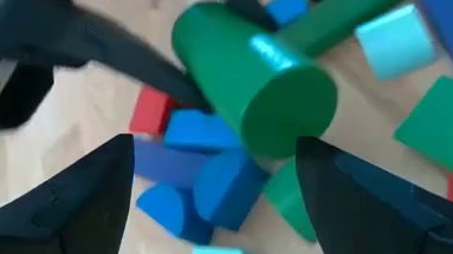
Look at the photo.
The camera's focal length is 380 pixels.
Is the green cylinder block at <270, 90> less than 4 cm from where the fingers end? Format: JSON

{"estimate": true}

